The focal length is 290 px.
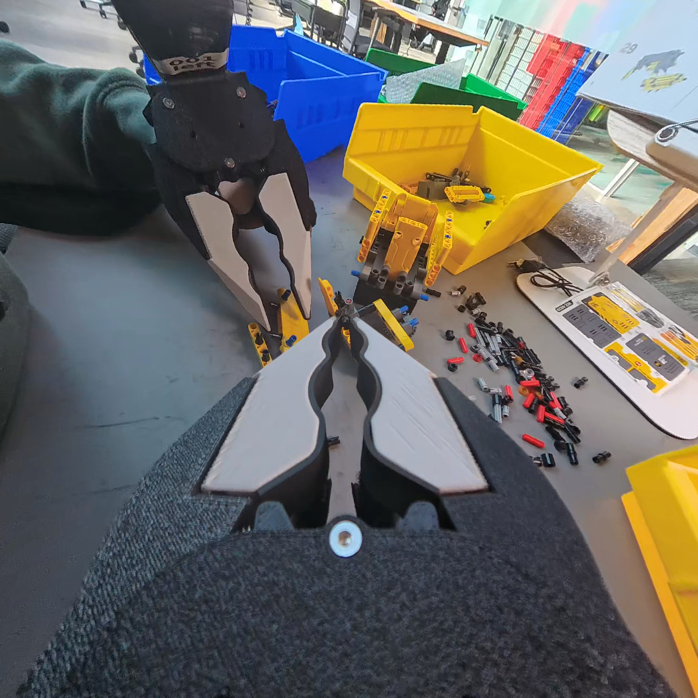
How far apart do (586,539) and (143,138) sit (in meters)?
0.442

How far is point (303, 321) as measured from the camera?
0.766 feet

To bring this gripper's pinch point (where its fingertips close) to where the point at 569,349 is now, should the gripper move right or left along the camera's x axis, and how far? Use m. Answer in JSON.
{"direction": "right", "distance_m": 0.232}

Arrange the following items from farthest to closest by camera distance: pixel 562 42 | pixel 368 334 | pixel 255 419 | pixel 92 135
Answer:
pixel 562 42
pixel 92 135
pixel 368 334
pixel 255 419

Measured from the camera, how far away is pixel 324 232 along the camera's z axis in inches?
13.55

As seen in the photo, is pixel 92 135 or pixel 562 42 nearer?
pixel 92 135

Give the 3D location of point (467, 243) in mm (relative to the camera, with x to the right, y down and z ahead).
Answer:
(120, -107, 297)

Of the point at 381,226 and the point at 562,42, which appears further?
the point at 562,42

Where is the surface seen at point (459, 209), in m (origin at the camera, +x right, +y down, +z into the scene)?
(0.170, -0.214, 0.451)

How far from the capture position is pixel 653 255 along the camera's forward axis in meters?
1.554

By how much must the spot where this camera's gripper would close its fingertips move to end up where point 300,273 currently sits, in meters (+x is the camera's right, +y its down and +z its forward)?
(-0.036, -0.042, 0.064)

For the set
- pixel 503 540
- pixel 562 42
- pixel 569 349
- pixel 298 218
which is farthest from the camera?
pixel 562 42

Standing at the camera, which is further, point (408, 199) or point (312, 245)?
point (312, 245)

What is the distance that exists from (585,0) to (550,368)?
531.6 centimetres

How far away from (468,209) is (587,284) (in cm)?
19.8

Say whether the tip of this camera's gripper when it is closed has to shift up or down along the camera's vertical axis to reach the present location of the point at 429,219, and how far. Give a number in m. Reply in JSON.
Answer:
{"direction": "up", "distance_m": 0.116}

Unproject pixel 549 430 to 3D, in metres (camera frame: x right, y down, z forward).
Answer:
(0.162, 0.066, 0.236)

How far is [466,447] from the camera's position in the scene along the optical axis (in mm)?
72

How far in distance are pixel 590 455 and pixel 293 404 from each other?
0.870ft

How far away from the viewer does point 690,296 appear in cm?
216.4

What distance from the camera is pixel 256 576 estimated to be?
4.7cm

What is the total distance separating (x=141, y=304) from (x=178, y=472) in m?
0.212

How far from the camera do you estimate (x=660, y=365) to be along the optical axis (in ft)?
1.001

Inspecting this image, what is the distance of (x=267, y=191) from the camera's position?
0.664 ft

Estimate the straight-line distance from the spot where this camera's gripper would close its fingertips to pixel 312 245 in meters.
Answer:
0.203

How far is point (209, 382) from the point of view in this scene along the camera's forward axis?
202 mm

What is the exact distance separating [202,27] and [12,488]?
0.765 feet
